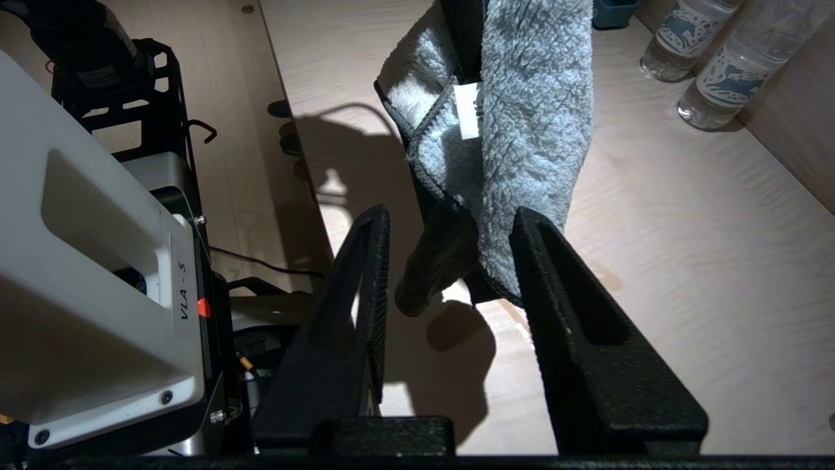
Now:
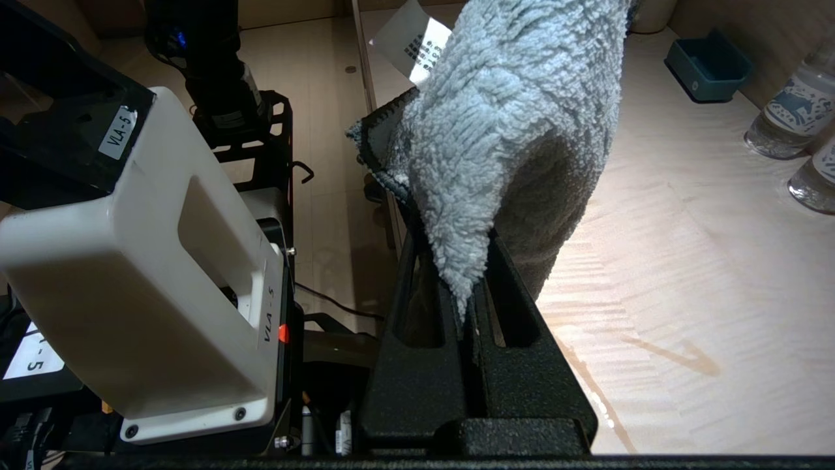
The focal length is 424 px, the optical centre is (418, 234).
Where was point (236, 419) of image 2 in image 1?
[163, 403]
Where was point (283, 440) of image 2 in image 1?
[219, 414]
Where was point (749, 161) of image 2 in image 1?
[644, 86]
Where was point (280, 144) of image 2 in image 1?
[169, 102]
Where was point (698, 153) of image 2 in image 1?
[600, 81]
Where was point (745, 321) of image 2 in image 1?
[643, 237]
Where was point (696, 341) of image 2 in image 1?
[603, 261]
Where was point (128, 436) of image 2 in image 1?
[38, 442]
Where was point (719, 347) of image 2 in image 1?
[622, 264]
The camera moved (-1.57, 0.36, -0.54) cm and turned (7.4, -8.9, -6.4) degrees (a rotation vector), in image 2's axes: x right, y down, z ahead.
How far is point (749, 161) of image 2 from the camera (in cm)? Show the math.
Same point in image 1: (644, 86)
Lens distortion: small
Corrected for the turn = (644, 86) rotated by (-7.4, 8.9, 6.4) degrees = (741, 164)
Shift in x = 741 − 749 = -8 px, too small to triangulate
Estimated depth ≈ 52.9 cm
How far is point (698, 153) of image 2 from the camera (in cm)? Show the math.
Same point in image 1: (600, 81)
Lens distortion: small
Corrected for the turn = (600, 81) rotated by (-7.4, 8.9, 6.4) degrees = (690, 156)
Shift in x = 690 − 698 = -8 px, too small to triangulate
Estimated depth ≈ 54.1 cm
